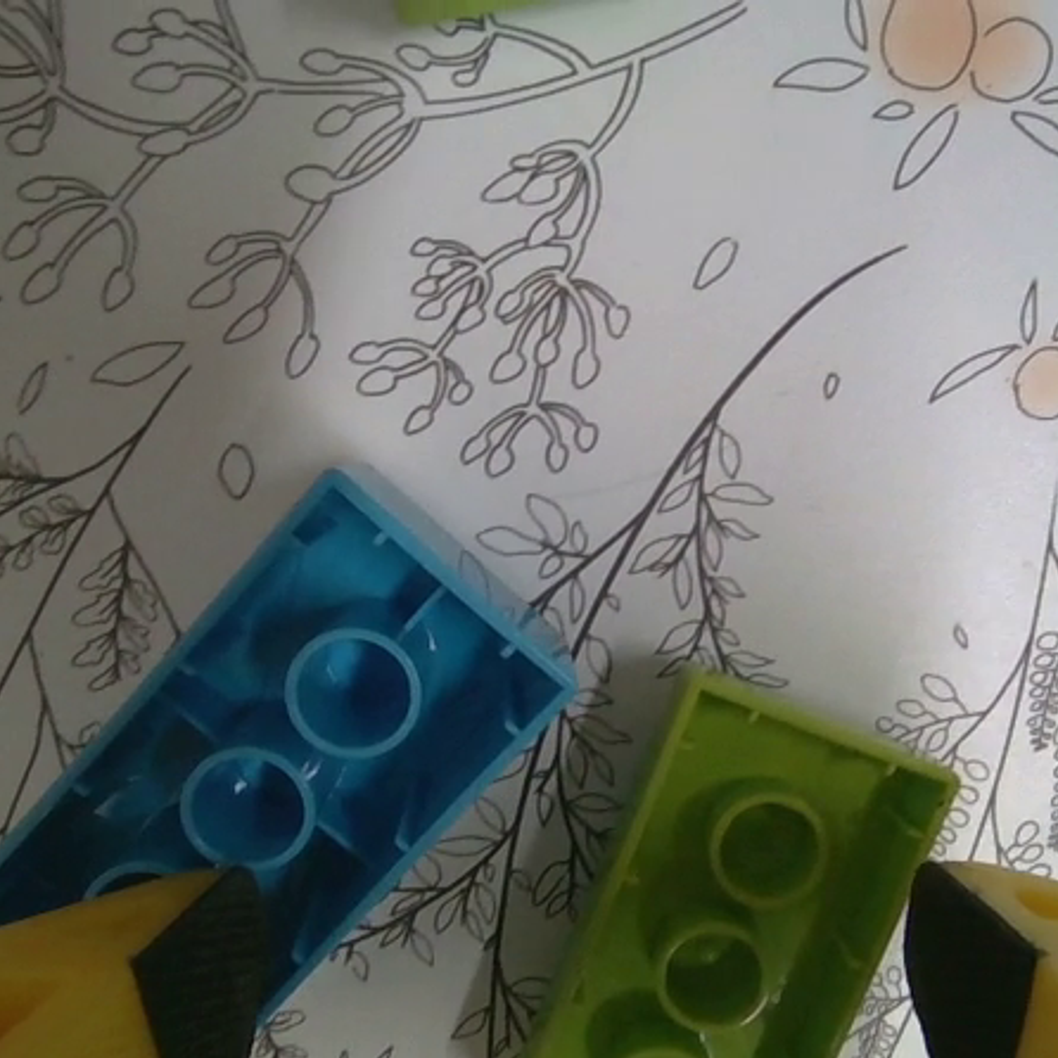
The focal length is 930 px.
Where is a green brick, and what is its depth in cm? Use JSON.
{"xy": [727, 954], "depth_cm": 10.8}
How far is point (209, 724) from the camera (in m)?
0.105
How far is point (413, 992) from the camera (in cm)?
11.7
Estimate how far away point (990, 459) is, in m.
0.110
